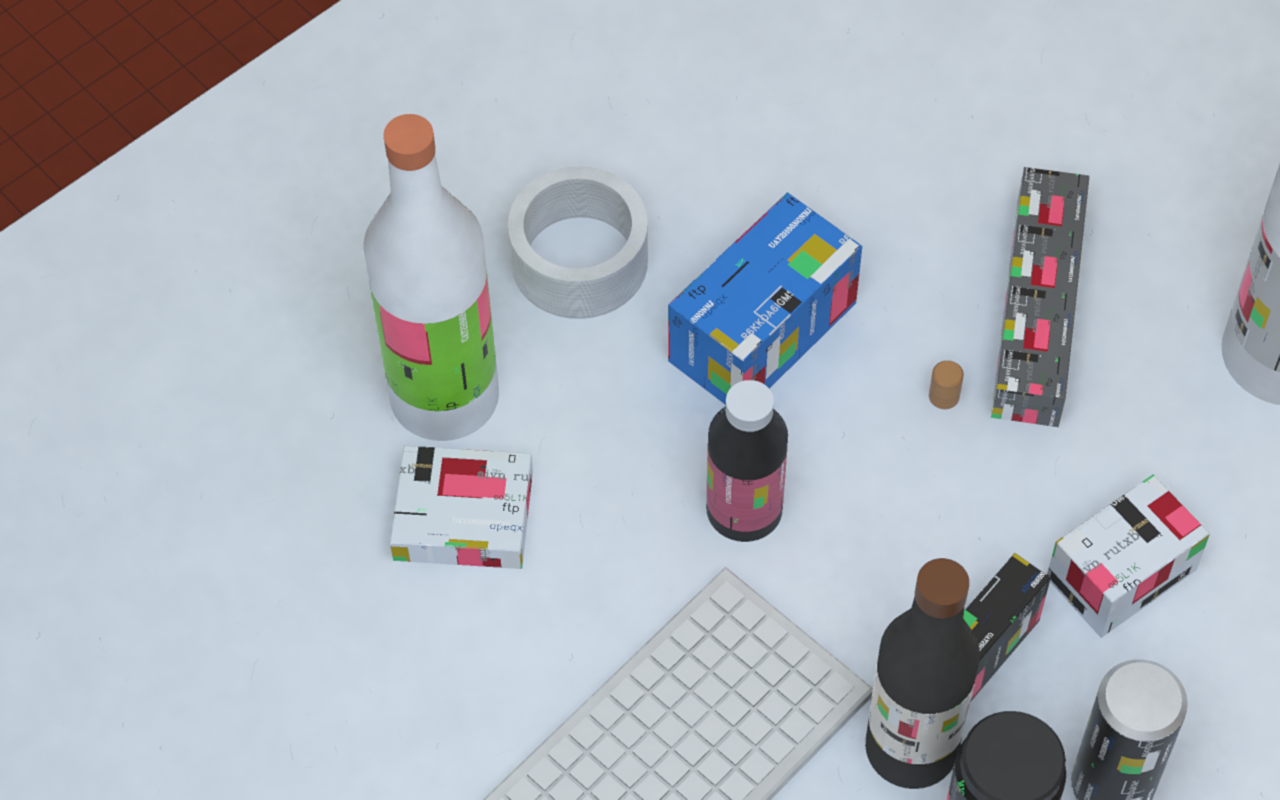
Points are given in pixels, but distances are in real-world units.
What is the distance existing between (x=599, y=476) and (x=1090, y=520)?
0.331 meters

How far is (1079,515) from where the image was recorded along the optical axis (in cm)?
182.1

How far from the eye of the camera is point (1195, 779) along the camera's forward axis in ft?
5.651

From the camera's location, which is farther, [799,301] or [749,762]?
[799,301]

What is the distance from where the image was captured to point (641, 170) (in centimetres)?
197.1

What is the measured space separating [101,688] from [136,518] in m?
0.126

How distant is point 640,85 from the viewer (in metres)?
2.011

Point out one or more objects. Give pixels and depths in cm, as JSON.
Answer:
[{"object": "box", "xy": [1041, 297], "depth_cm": 186.3}]

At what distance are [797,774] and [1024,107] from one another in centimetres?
56.0

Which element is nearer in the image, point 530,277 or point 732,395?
point 732,395

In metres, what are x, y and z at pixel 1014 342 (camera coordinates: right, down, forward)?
(0.255, -0.039, 1.845)

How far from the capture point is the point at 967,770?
1580mm

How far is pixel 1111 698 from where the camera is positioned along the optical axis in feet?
5.268

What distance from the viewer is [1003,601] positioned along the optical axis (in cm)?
171.7

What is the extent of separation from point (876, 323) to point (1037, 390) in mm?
136

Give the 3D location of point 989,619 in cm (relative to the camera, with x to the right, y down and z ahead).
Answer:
(22.1, 13.9, 171.1)

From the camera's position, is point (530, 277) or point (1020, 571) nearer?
point (1020, 571)

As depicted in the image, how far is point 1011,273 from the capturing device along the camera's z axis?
1874 millimetres
